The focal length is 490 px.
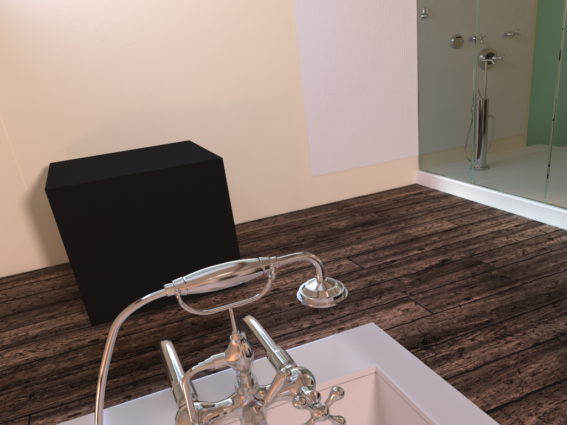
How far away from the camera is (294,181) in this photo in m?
4.02

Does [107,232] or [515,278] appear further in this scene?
[515,278]

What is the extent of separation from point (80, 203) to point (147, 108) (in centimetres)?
127

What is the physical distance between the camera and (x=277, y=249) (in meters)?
3.35

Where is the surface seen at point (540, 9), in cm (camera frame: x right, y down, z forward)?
(156, -135, 297)

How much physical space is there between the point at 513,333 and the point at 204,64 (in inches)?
103

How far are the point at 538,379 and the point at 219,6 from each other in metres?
2.99

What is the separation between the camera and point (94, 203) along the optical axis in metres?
2.40

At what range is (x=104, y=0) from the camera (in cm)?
313

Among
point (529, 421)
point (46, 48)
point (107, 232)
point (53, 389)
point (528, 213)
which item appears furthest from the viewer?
point (528, 213)

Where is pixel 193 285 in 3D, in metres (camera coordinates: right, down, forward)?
(-0.11, 0.07, 0.59)

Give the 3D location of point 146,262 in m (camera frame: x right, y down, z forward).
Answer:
(-0.73, 0.16, 2.61)

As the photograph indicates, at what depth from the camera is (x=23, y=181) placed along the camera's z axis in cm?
325

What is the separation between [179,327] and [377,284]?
3.60 ft

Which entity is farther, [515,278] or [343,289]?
[515,278]

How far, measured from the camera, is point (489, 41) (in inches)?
133

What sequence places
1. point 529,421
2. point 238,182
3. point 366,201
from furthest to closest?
point 366,201, point 238,182, point 529,421

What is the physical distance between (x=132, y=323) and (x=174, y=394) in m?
1.99

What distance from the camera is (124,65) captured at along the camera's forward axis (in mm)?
3278

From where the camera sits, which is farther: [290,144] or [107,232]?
[290,144]

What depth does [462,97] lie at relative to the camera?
3.74 m

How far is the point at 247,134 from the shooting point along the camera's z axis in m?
3.75

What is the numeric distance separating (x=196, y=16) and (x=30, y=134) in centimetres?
136
